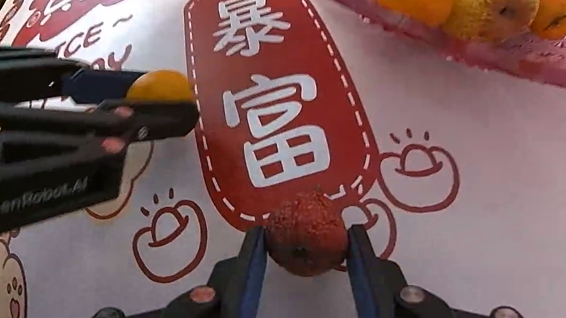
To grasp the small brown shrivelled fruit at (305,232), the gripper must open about 2.9 centimetres.
